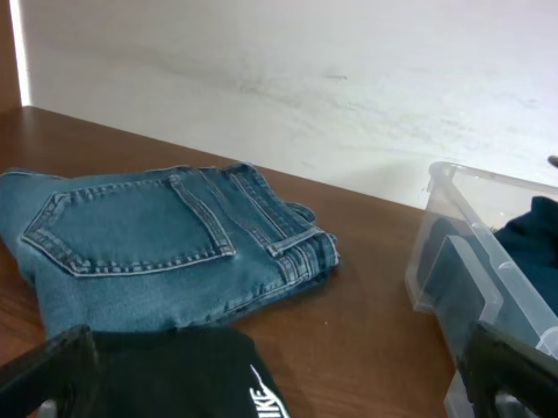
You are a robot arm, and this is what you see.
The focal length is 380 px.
the point at (x=88, y=119) or the point at (x=9, y=377) in front:
the point at (x=9, y=377)
range the point at (x=226, y=128) to the point at (x=9, y=377):
59.0 centimetres
the point at (x=131, y=62) depth estimate:
61.4 centimetres
the point at (x=114, y=27) distance from lens:
59.6 centimetres
lens-to-point at (x=226, y=128) distance:
63.2 centimetres
the point at (x=295, y=213) depth (from camera):
41.8 centimetres
true distance the point at (x=131, y=62) to the point at (x=312, y=130):
31.4 centimetres
distance camera to the point at (x=312, y=130):
60.4 centimetres
